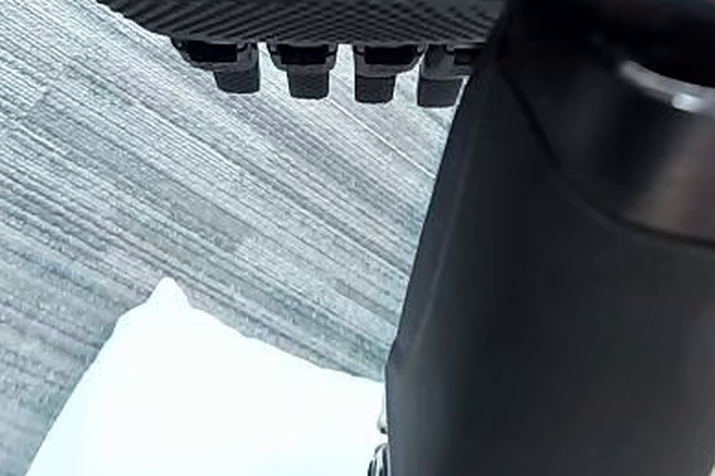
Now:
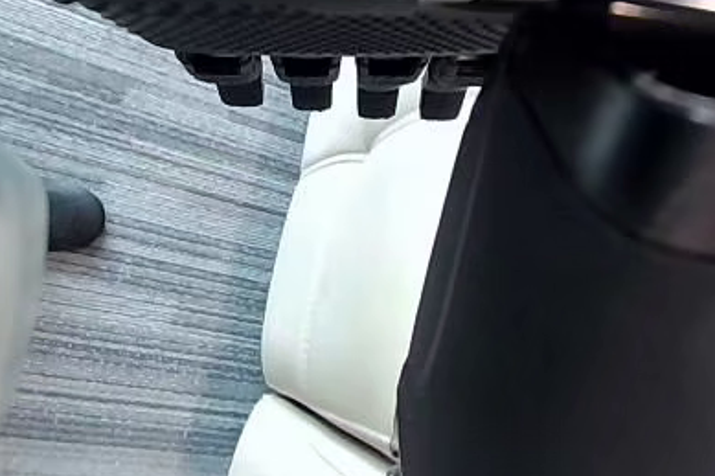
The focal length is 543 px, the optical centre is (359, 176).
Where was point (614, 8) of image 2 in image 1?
moved
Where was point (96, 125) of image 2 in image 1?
[205, 274]
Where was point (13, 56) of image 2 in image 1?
[142, 182]
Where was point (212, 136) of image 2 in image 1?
[318, 306]
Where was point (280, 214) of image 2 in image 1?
hidden
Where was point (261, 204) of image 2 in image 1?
hidden
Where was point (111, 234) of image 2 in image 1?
hidden
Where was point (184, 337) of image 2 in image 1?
out of view
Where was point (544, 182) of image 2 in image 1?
on the gripper
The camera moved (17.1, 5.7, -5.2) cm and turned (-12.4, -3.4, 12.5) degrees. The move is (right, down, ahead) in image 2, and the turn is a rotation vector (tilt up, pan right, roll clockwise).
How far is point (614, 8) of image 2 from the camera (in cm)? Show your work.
Match in image 1: it moved, so can't triangulate
Depth ≈ 4.7 cm
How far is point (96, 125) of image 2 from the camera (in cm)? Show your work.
Match in image 1: (205, 274)
Lens distortion: small
With the camera's turn undone = (205, 274) rotated by (12.4, 3.4, -12.5) degrees = (253, 182)
Parallax in x = 253 - 96 = 157 px
Pixels from centre = 253 - 359 = -106 px
Depth = (focal length * move right - pixels from centre * move ahead) / parallax = (543 * 17.1 - (-106) * (-5.2)) / 157 = (9285.3 - 551.2) / 157 = 8734.1 / 157 = 55.6 cm
